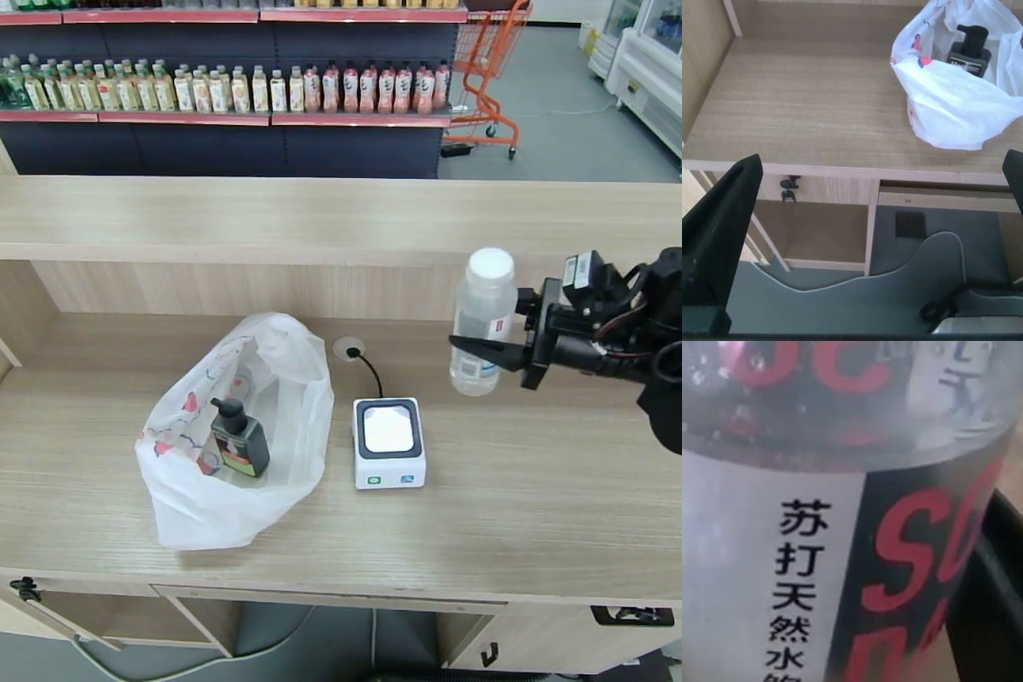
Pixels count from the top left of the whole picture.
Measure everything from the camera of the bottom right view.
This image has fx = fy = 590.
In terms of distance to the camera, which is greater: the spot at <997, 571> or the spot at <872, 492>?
The spot at <997, 571> is farther.
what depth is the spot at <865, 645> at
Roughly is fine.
About 3 in.
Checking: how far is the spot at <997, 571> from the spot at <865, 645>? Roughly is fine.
About 1 in apart.
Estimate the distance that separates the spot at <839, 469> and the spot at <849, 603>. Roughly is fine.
Around 1 in.
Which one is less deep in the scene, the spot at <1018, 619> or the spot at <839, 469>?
That would be the spot at <839, 469>.
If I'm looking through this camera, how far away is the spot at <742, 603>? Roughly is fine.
I'd say 3 in.
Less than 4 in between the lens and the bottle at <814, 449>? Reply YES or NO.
YES
